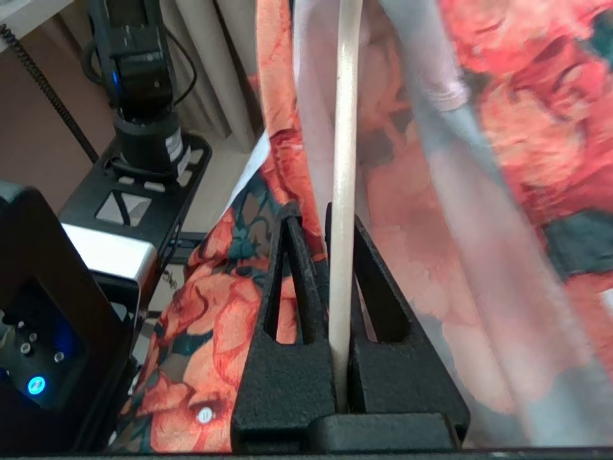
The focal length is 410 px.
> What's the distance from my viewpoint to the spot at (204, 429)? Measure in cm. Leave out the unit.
32.4
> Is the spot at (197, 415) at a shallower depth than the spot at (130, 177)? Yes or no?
Yes.
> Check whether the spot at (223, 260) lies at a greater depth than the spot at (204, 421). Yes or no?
Yes.
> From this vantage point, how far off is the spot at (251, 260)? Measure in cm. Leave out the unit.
43.0
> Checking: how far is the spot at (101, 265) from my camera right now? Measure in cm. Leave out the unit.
48.7
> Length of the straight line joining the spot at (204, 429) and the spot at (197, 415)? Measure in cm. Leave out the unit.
1.6
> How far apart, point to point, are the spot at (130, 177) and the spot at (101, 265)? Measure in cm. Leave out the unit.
16.1
